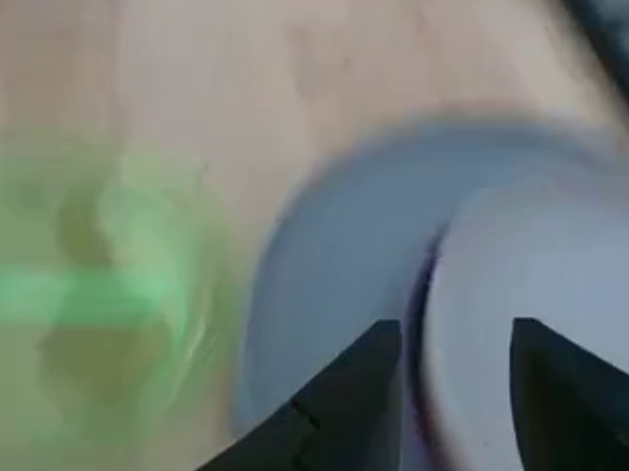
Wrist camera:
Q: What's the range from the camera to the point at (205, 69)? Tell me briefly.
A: It's about 35.4 centimetres away.
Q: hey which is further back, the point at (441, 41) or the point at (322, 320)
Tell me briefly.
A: I think the point at (441, 41).
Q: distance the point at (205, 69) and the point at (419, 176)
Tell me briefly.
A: Straight line: 12.9 centimetres.
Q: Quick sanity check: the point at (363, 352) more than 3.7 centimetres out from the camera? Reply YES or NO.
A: YES
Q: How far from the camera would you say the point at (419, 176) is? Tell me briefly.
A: 31.5 centimetres from the camera.
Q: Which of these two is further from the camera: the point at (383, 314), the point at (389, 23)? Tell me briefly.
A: Farther: the point at (389, 23)
